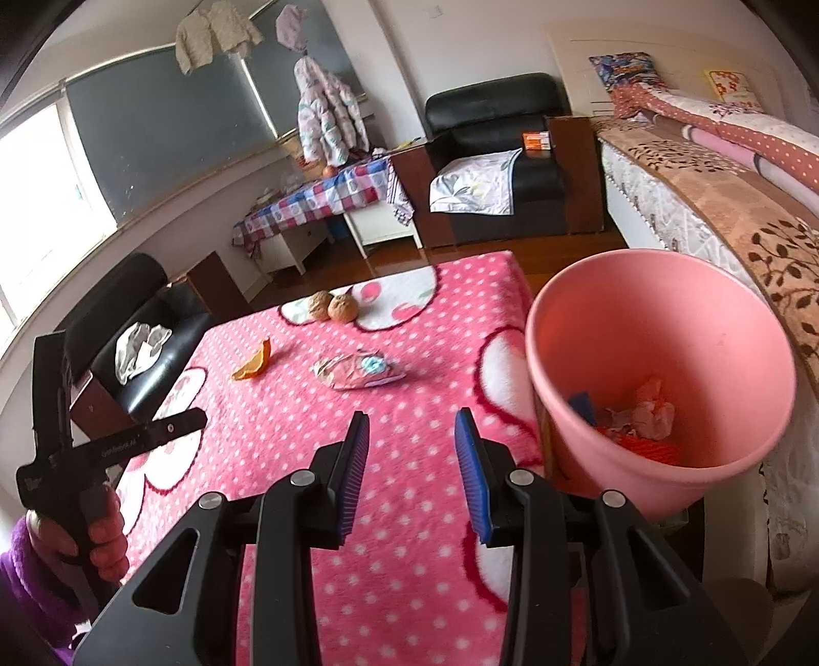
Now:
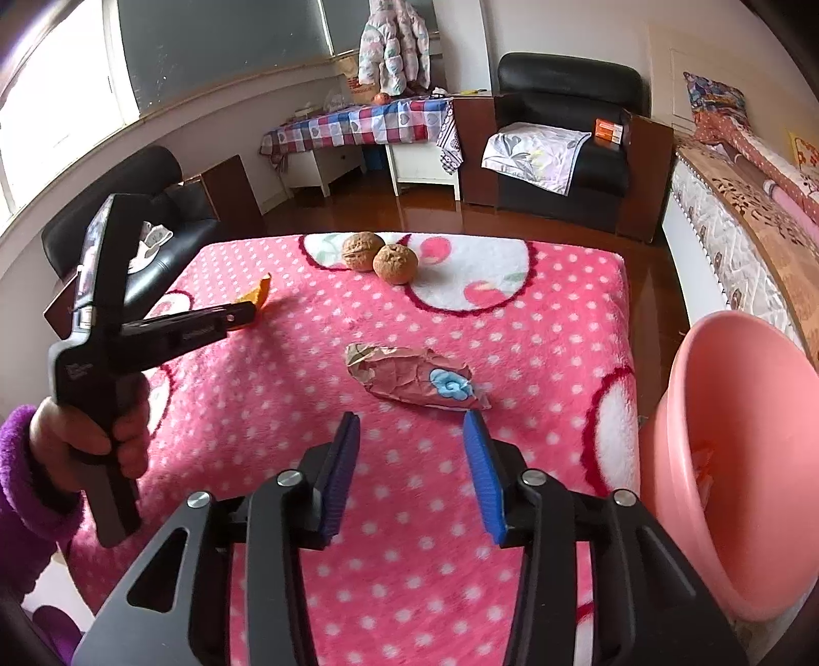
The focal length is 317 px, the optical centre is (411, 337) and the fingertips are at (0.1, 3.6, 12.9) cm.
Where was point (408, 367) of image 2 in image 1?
[349, 363]
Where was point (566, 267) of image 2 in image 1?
[464, 274]
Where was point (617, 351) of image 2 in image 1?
[498, 317]
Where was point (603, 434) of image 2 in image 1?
[486, 371]
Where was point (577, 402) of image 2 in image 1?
[468, 358]
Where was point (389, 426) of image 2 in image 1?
[347, 406]
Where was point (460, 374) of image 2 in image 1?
[377, 357]
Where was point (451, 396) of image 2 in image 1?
[375, 372]
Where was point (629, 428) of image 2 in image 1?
[506, 362]
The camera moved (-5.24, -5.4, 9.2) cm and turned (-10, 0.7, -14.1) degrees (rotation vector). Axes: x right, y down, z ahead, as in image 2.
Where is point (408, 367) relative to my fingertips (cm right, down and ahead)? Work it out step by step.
Same point in image 1: (349, 363)
Lens distortion: small
Without the rotation = (349, 363) rotated by (10, -0.7, 14.1) degrees = (347, 292)
Parallax in y = 292 − 367 = -75 px
Pixels from centre = 292 − 337 = -45 px
Depth = (focal length × move down − pixels from centre × move ahead) / parallax = (317 × (-5.4) − (-45) × 9.2) / (-75) = (-1711.8 − (-414)) / (-75) = -1297.8 / (-75) = 17.3 cm
Right of the camera = (x − centre x) × depth / focal length = (408 − 411) × 17.3 / 317 = -0.2 cm
Down from the camera = (y − centre y) × depth / focal length = (367 − 337) × 17.3 / 317 = 1.6 cm
From the fingertips = (right, down, depth) − fingertips = (-0.2, 1.6, 17.3) − (0.1, 3.6, 12.9) = (-0.3, -2.0, 4.4) cm
Between the fingers? no
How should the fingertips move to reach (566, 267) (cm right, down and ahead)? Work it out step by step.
Same point in image 1: (464, 274)
Lens distortion: too large to triangulate
Depth by eye ≈ 23.5 cm
Right of the camera ≈ 12.9 cm
Down from the camera ≈ -5.8 cm
From the fingertips = (right, down, depth) − fingertips = (12.9, -5.8, 23.5) − (0.1, 3.6, 12.9) = (12.8, -9.4, 10.6) cm
Between the fingers? no
